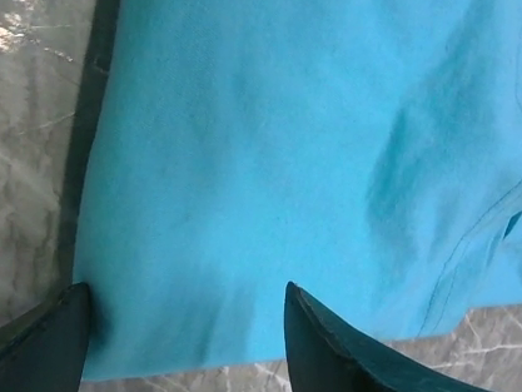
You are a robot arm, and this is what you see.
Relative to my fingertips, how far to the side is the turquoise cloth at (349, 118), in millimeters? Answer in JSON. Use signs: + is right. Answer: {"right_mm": 59}
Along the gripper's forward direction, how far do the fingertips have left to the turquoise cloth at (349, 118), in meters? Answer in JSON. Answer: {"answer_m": 0.069}
